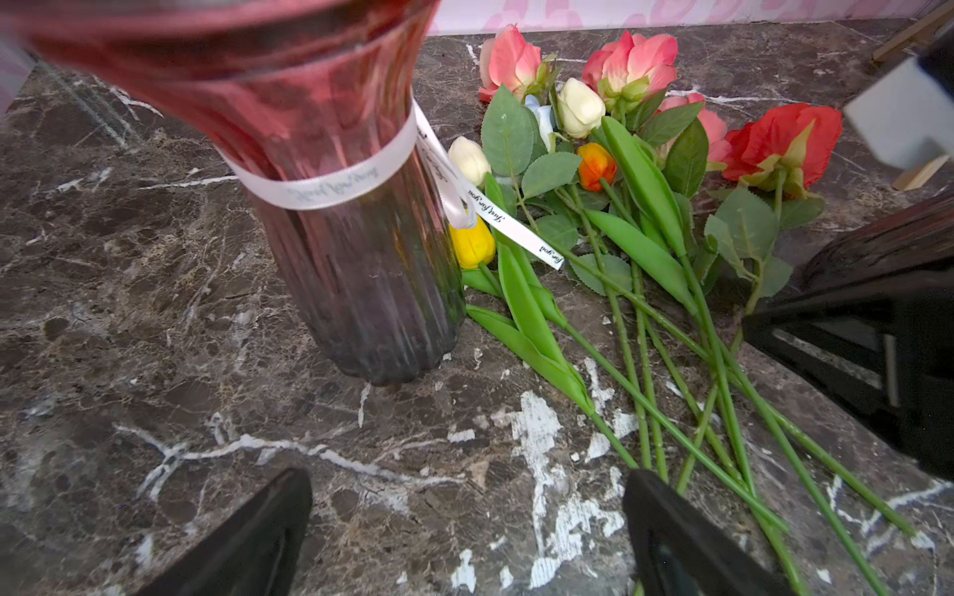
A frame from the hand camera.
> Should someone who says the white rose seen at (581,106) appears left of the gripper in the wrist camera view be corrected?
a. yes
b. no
a. yes
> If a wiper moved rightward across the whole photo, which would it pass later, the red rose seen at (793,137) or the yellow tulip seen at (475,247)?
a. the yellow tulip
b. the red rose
b. the red rose
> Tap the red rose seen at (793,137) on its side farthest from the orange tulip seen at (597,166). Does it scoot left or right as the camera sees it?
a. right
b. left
b. left
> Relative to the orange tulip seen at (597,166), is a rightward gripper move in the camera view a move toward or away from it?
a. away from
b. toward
b. toward
